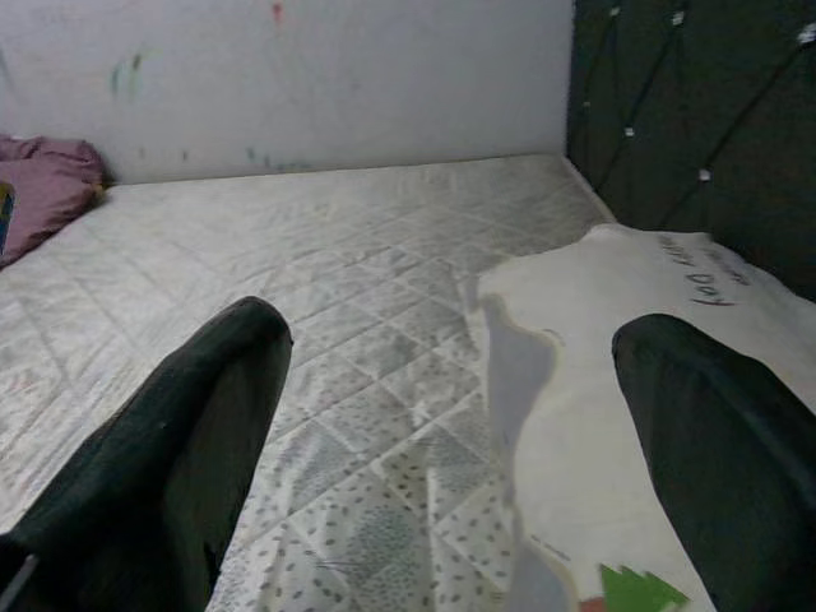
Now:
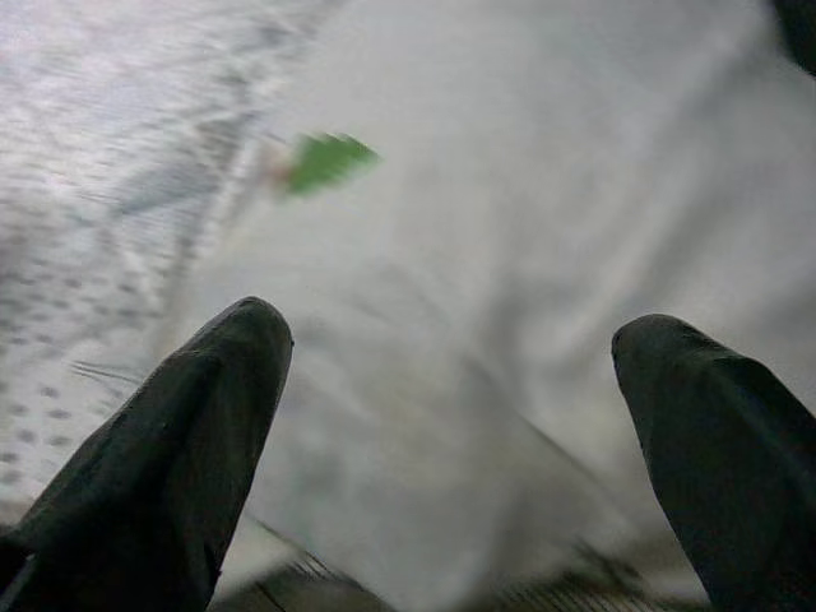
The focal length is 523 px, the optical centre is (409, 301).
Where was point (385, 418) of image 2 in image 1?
out of view
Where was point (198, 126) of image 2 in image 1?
[384, 464]
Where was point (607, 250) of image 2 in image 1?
out of view
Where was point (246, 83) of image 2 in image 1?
[405, 407]
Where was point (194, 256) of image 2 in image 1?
out of view
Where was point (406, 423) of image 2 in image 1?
out of view
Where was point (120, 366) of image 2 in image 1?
out of view
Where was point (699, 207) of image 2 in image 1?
out of view
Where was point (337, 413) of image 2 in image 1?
out of view
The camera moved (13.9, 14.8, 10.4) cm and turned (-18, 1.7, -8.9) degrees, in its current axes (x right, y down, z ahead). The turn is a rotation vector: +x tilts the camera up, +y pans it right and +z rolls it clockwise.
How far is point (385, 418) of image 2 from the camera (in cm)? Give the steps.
Match in image 1: out of view, so can't triangulate
Depth ≈ 19.4 cm
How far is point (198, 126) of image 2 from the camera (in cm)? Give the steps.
Match in image 1: (384, 464)
Lens distortion: small
With the camera's turn undone = (384, 464) rotated by (18, -1.7, 8.9) degrees = (358, 289)
Disparity in y = 289 − 126 = 163 px
Pixels from centre = 289 − 301 = -12 px
Depth = (focal length × move down − pixels from centre × move ahead) / disparity = (523 × 14.8 − (-12) × 10.4) / 163 = (7740.4 − (-124.8)) / 163 = 7865.2 / 163 = 48.3 cm
